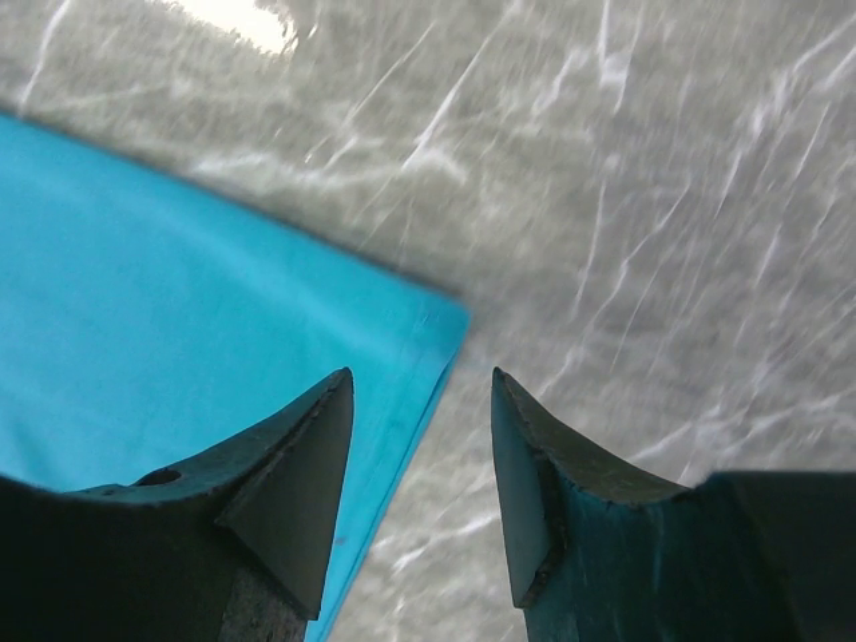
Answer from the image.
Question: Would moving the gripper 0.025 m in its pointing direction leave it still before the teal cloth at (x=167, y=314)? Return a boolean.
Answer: true

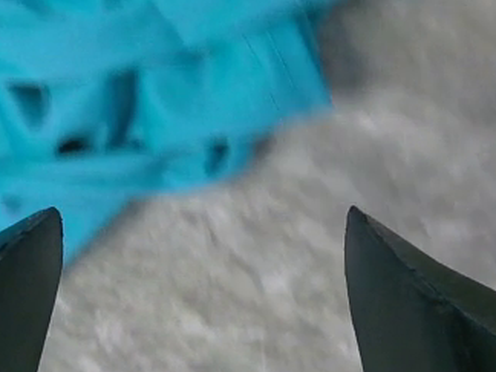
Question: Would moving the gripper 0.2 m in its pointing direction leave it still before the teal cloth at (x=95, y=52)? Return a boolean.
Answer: false

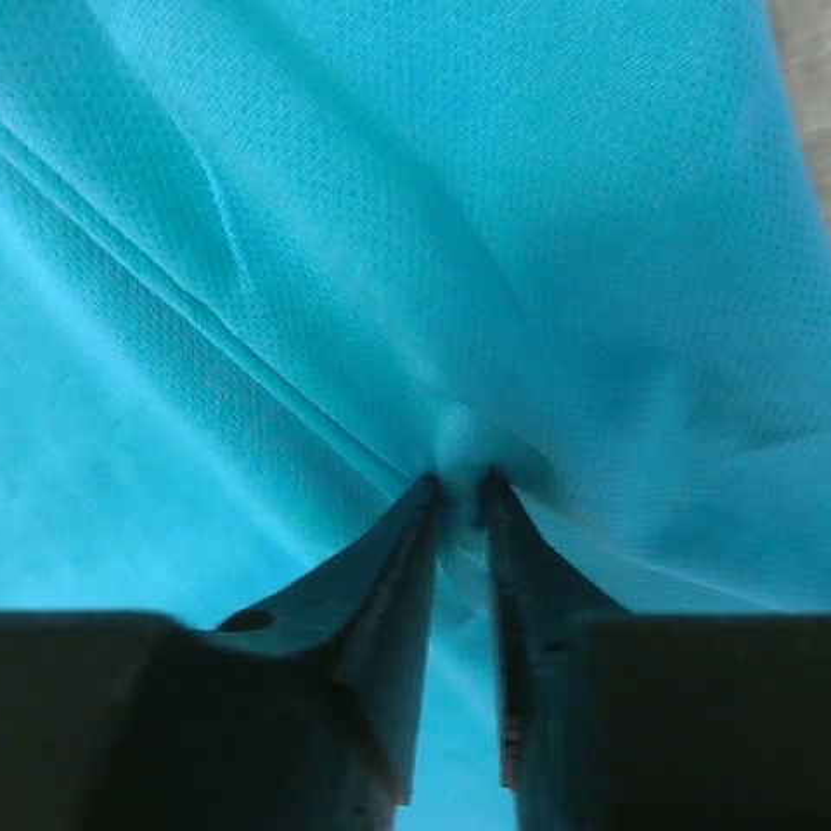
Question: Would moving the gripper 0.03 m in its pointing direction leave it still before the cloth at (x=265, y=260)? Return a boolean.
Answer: false

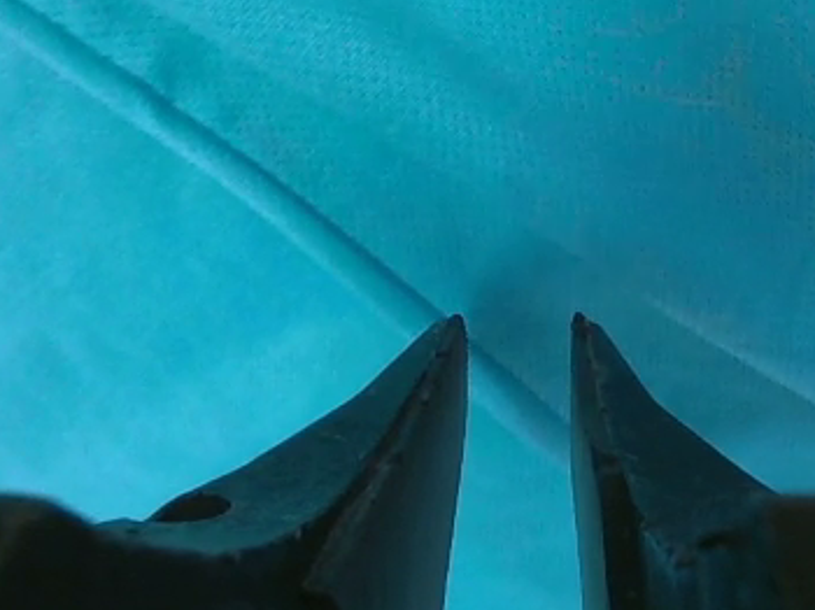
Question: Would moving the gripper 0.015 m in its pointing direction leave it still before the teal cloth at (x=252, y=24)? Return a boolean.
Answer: true

